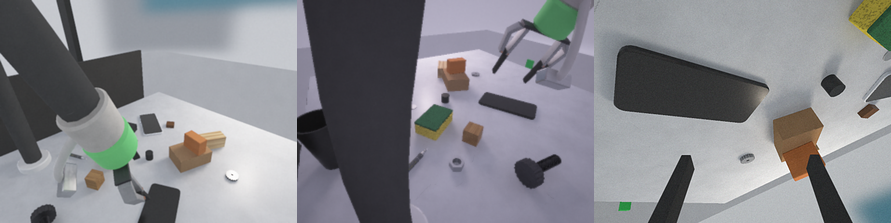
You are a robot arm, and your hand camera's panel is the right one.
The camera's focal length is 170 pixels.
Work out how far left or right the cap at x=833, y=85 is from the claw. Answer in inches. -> 4.6 inches to the right
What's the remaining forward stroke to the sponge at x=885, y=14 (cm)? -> approx. 9.0 centimeters
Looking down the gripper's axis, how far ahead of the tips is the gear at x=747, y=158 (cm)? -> approx. 16.8 centimeters
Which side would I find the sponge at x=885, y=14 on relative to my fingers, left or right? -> right
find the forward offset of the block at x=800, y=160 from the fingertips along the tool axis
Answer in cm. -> approx. 11.6 centimeters
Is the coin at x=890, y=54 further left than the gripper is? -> no
